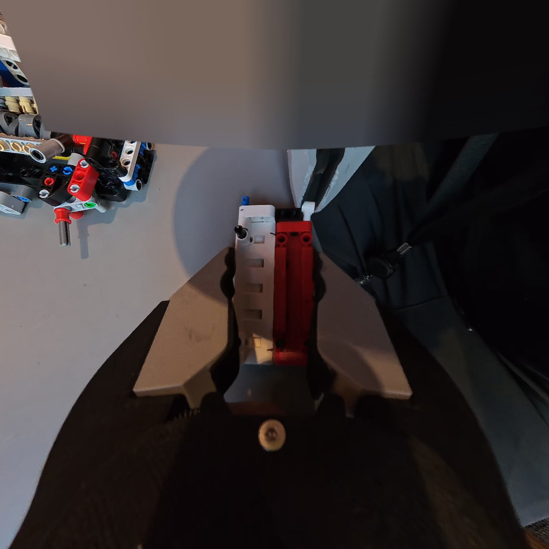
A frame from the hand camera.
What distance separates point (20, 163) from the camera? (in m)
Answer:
0.150
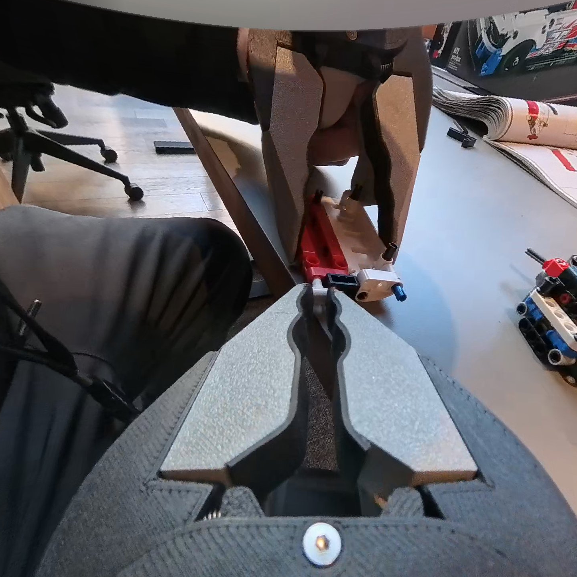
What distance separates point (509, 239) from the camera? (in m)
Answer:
0.234
